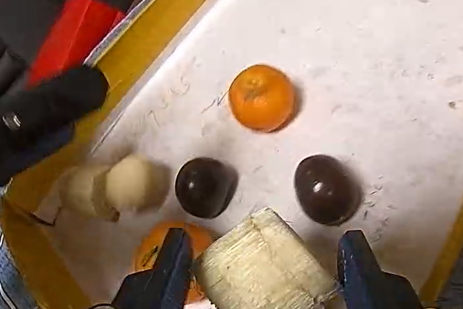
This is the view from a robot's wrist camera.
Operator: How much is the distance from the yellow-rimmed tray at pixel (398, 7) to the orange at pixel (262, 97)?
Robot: Going straight from the yellow-rimmed tray at pixel (398, 7) to the orange at pixel (262, 97) covers 0.105 m.
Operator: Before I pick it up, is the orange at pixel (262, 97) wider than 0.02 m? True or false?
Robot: true
